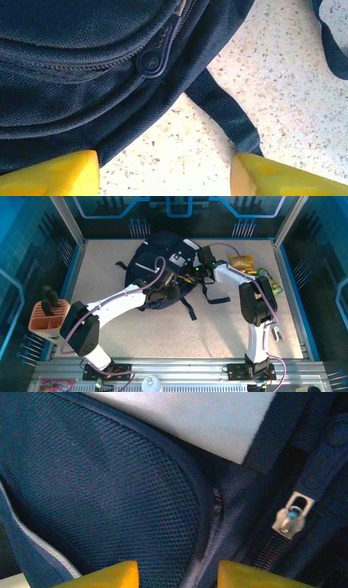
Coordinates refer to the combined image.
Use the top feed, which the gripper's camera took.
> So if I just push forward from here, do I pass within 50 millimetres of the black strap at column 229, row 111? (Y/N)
N
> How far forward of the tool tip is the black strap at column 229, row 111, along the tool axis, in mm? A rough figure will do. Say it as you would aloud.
one hundred sixteen millimetres
